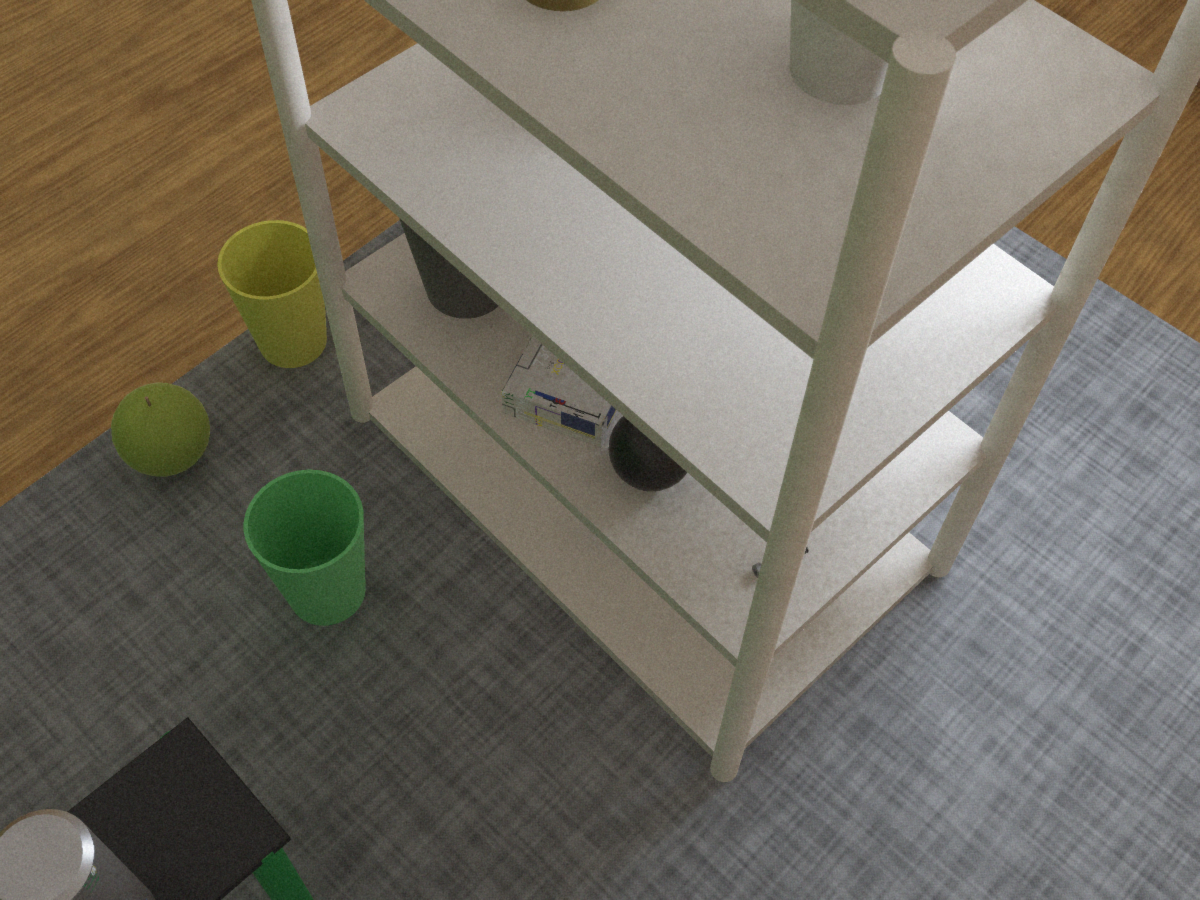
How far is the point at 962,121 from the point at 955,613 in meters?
0.512

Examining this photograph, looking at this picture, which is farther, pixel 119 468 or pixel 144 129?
pixel 144 129

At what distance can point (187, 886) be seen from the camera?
2.584 ft

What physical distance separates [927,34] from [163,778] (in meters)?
0.629

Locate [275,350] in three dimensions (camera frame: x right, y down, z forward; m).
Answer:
(-0.273, -0.084, 1.144)

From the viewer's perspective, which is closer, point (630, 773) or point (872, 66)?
point (872, 66)

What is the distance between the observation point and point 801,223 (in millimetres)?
605

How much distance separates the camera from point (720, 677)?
1010 millimetres

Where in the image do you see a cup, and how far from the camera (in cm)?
(273, 272), 115.5 cm

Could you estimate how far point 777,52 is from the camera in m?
0.665

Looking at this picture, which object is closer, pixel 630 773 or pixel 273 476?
pixel 630 773

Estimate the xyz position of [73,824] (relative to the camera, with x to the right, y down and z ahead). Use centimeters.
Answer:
(-26.0, 18.5, 67.2)

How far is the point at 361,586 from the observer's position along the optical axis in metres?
1.027

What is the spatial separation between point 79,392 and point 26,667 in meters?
0.943

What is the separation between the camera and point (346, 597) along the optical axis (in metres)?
1.009

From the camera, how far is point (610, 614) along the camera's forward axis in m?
1.037

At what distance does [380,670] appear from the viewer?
1021 millimetres

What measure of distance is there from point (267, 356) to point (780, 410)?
568 mm
